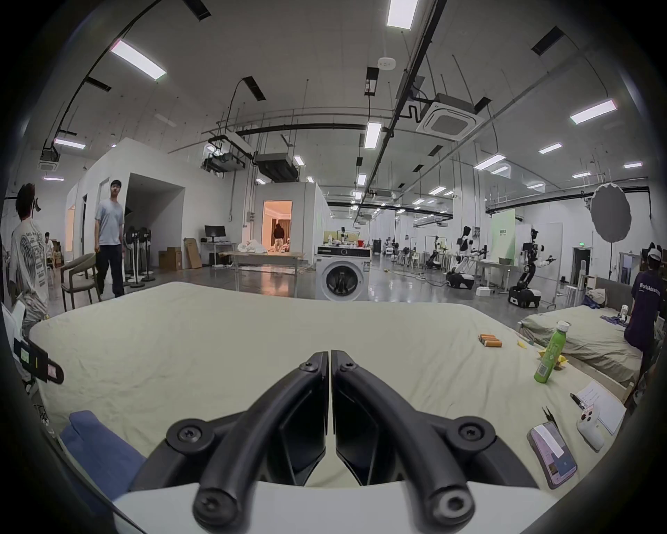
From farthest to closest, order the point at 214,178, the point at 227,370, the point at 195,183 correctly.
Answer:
the point at 214,178, the point at 195,183, the point at 227,370

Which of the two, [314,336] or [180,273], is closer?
[314,336]

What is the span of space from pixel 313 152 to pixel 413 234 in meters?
5.917

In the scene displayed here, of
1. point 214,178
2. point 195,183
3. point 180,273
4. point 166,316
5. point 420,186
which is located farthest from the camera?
point 420,186

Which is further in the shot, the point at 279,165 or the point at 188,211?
the point at 279,165

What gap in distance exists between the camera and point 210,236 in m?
5.168

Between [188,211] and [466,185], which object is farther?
[466,185]

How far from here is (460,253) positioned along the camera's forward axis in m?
4.270

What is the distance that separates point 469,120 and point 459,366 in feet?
12.980

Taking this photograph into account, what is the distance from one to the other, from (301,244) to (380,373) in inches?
265.35

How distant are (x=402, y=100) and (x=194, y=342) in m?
4.236

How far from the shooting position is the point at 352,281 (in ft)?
7.328

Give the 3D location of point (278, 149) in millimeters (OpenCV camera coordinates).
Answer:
(-2391, -5133, 7389)

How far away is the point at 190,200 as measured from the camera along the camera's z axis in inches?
177.36

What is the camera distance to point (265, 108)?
4.717 meters

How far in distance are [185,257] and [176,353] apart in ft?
18.324

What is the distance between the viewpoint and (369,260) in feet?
6.901

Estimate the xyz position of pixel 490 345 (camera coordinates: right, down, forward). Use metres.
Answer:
(0.563, 0.281, 0.525)

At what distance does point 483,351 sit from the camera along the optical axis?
503 millimetres

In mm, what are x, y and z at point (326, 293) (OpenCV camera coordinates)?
(-86, 289, 2176)

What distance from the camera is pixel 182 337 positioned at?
496 mm

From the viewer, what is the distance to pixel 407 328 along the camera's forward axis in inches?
28.51

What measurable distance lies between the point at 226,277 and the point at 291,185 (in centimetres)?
427.0
